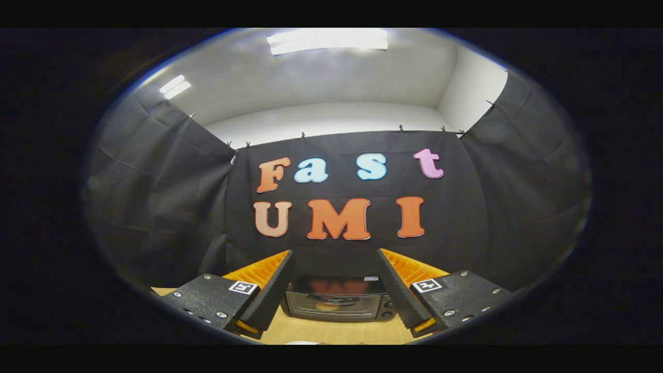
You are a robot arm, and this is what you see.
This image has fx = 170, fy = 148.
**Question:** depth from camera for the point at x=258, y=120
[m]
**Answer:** Roughly 2.119 m from the viewpoint.

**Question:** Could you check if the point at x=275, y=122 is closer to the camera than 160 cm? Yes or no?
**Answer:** No

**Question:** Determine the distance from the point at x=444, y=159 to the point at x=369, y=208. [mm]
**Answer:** ~615 mm

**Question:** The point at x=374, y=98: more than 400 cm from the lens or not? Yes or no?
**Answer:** No

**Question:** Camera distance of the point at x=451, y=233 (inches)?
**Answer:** Somewhere near 29.5 in.

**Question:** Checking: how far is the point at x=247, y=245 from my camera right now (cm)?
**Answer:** The depth is 90.6 cm.

